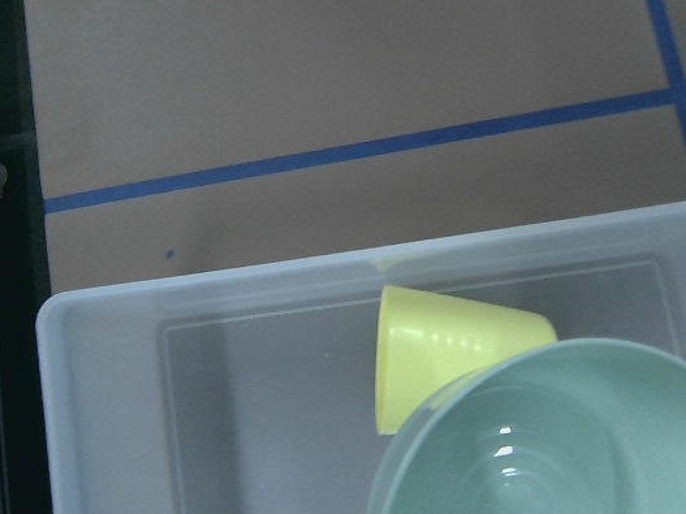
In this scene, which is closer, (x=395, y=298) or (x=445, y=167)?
(x=395, y=298)

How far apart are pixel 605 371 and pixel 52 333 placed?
23.5 cm

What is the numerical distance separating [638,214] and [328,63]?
0.21 metres

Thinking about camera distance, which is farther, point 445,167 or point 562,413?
point 445,167

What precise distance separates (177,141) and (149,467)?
199 millimetres

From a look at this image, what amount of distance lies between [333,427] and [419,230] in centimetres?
12.5

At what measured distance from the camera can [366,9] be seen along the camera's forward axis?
0.38m

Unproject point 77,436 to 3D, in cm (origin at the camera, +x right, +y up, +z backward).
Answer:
(-12.6, -8.5, -28.6)

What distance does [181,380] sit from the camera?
14.31 inches

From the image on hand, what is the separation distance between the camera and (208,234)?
374 millimetres

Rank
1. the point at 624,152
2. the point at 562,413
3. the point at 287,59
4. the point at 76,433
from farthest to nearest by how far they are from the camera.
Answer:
the point at 287,59, the point at 624,152, the point at 76,433, the point at 562,413

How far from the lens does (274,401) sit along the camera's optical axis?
0.35 meters

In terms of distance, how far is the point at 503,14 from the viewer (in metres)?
0.37

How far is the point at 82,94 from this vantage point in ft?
1.30

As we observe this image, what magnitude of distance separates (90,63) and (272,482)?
29.2 centimetres

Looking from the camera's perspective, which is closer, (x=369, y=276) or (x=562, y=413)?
(x=562, y=413)

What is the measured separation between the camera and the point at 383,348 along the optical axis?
0.953ft

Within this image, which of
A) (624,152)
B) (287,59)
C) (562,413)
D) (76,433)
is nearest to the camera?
(562,413)

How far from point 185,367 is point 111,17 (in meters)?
0.24

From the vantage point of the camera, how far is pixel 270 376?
1.172ft

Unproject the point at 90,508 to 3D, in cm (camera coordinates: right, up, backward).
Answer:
(-12.2, -12.1, -29.0)

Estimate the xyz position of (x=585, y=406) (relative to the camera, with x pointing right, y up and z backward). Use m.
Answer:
(0.083, -0.051, -0.209)

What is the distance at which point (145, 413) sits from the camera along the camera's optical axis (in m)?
0.36
